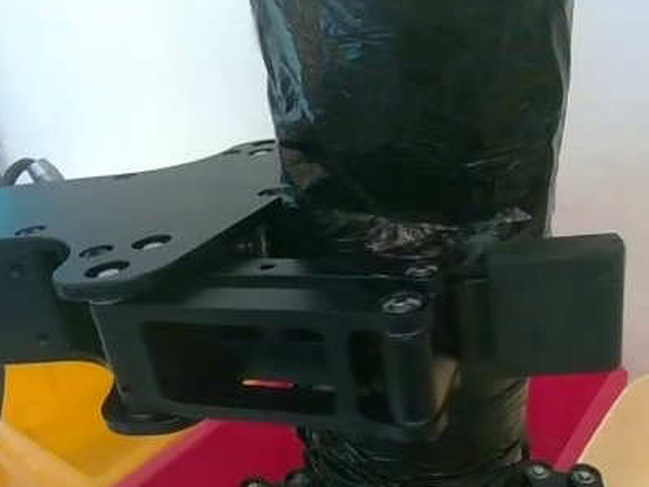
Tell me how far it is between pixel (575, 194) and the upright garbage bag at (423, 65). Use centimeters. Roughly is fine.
About 35 centimeters.

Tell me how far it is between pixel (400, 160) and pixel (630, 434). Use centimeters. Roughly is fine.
About 31 centimeters.

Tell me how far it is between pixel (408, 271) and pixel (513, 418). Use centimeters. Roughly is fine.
About 5 centimeters.

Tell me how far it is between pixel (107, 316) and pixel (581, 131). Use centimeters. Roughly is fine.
About 36 centimeters.

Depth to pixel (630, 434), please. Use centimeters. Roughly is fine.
About 33 centimeters.

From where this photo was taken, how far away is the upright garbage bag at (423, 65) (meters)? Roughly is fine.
About 0.09 meters.

